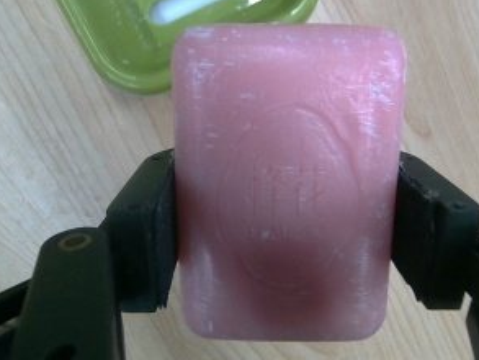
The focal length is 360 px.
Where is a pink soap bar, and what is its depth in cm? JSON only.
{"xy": [290, 90], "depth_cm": 7.3}
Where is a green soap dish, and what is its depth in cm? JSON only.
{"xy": [131, 5], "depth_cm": 15.1}
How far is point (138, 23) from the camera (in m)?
0.151
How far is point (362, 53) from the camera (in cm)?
7.2
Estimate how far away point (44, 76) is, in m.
0.160
